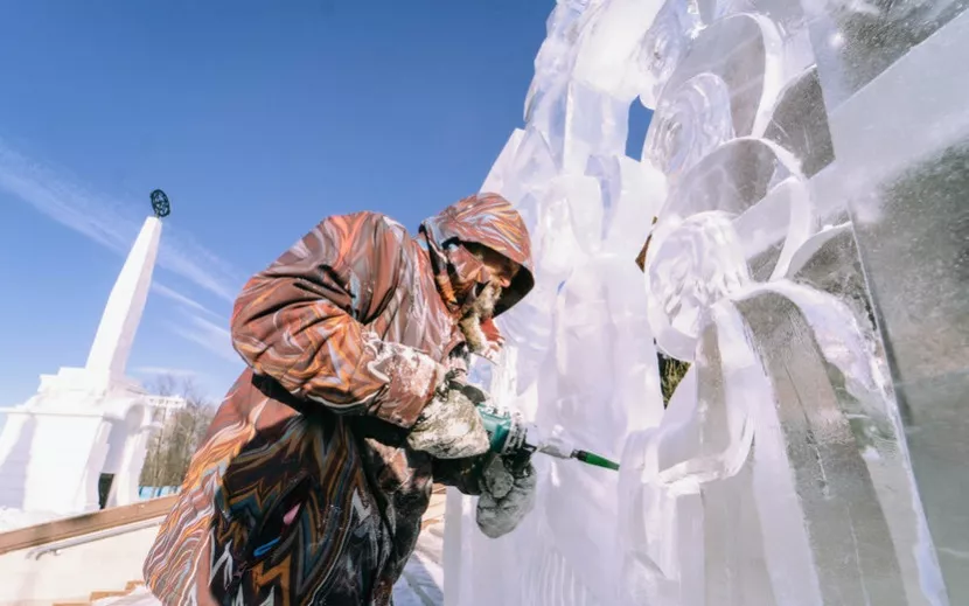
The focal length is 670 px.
Question: Is the work glove at [450, 424] nearer to the camera than the jacket hood, or the other way round?
Answer: the work glove

Question: Is the breadth of the green power tool smaller than 0.03 meters? True or false?
Answer: false

Question: Does the jacket hood fit in 0.45 meters of space side to side? True or false?
Answer: true

